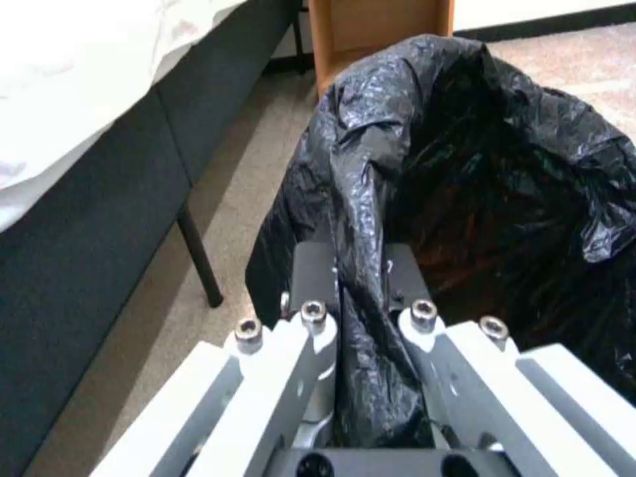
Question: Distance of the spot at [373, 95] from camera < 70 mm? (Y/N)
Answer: N

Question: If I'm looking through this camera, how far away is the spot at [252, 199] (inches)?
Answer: Close to 32.0 in.

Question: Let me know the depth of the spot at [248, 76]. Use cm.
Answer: Close to 71.7 cm.

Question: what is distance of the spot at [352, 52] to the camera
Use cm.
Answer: The spot at [352, 52] sits about 116.3 cm away.

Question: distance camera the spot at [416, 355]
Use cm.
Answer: Close to 9.5 cm.

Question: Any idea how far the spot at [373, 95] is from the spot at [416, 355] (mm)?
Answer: About 87 mm, straight-line.

